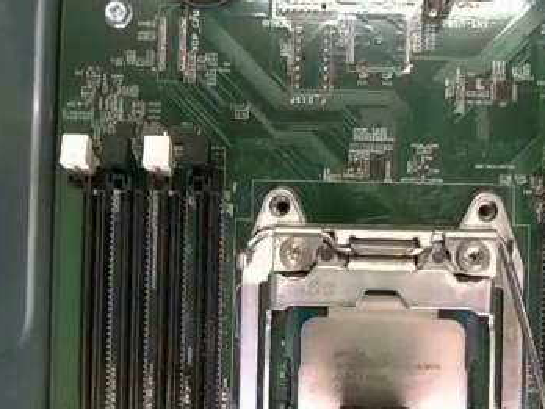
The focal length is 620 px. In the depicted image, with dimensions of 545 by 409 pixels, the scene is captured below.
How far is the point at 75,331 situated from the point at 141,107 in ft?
0.208

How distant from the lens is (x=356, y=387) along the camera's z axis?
0.160 meters

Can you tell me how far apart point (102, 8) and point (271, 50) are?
49mm

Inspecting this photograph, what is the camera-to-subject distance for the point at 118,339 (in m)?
0.173

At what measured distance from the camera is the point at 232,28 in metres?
0.172

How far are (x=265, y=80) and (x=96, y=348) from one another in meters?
0.086

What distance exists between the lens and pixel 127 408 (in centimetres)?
17.3

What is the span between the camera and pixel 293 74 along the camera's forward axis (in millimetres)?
170

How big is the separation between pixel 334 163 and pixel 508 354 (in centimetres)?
6.9

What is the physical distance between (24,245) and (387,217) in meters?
0.096

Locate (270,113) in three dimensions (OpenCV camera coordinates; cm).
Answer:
(0.0, -2.5, 17.1)

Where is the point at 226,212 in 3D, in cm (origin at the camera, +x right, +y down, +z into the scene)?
(-1.2, 0.2, 17.1)

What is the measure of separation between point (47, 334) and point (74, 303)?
0.012 m

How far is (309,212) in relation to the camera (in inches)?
6.66

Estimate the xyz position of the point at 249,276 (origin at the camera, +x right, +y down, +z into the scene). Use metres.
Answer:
(-0.006, 0.019, 0.168)

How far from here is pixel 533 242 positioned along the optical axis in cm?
16.1

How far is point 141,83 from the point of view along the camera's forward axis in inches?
6.90

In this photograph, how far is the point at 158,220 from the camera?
0.171 metres
